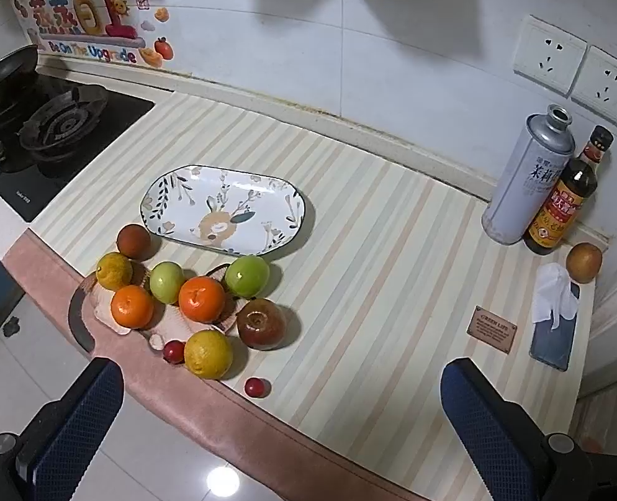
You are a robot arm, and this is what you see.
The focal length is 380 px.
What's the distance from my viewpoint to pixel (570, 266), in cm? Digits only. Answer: 53.4
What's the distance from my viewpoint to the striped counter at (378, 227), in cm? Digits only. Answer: 59.9
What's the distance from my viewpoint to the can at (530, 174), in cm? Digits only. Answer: 45.5
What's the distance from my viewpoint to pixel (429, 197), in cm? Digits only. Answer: 63.2
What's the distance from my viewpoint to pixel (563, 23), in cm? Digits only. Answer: 33.8
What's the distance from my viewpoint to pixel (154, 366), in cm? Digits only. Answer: 47.5
